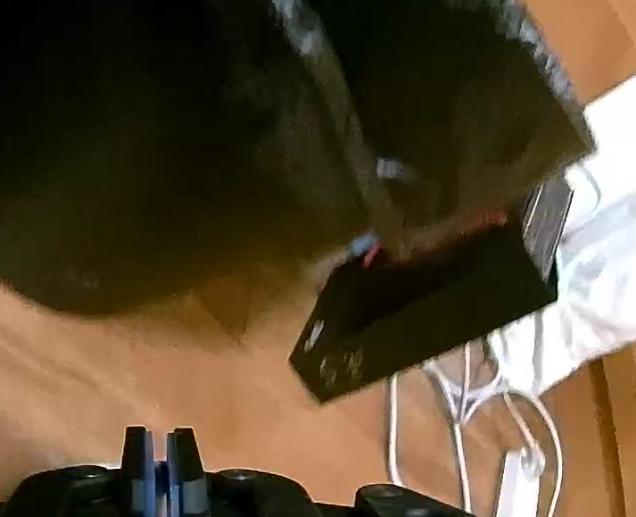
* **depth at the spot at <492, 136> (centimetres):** 23
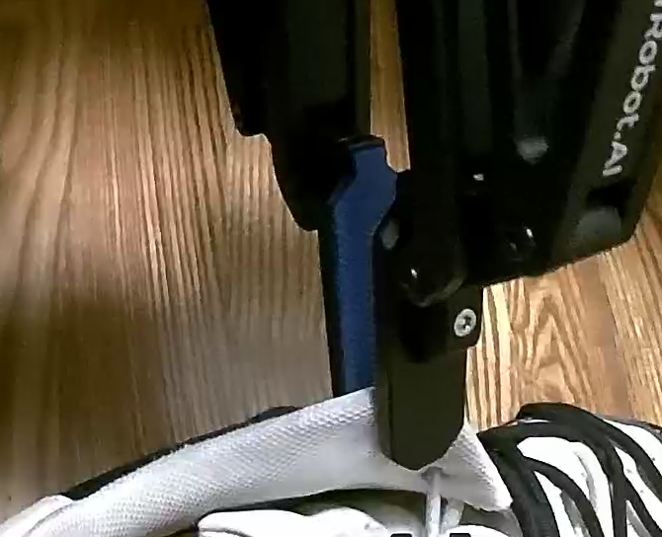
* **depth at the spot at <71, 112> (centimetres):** 28
